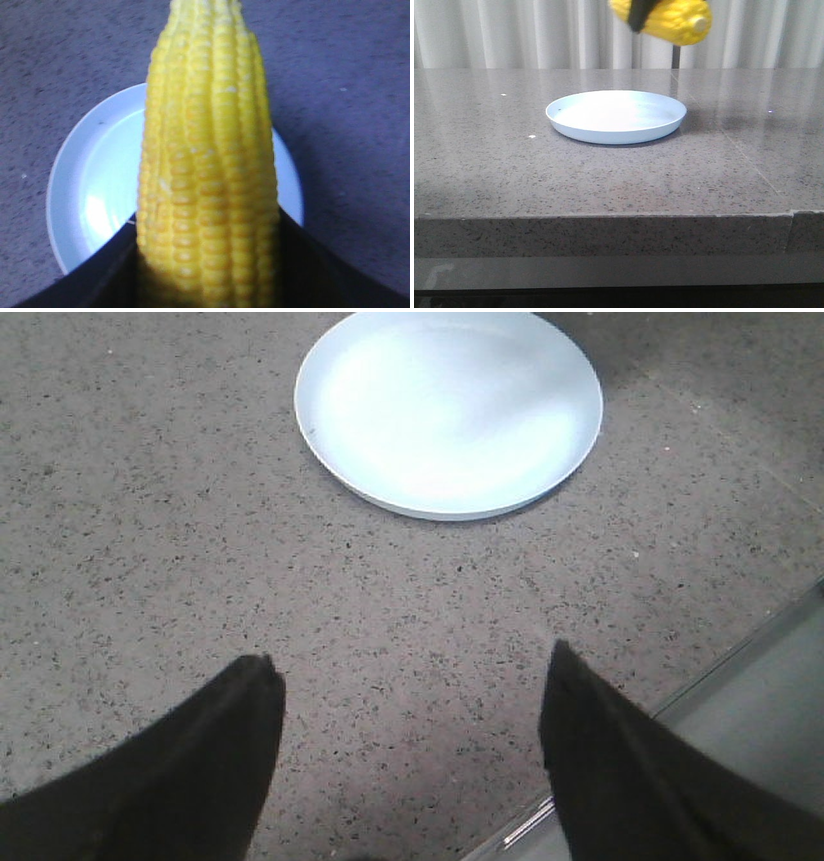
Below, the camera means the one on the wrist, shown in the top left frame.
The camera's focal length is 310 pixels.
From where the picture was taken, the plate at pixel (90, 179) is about 10 in away.
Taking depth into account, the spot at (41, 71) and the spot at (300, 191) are 9 in apart.
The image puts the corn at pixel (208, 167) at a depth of 3 in.
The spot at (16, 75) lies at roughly 11 in from the camera.
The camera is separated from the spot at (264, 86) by 4 in.
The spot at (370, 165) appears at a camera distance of 9 in.
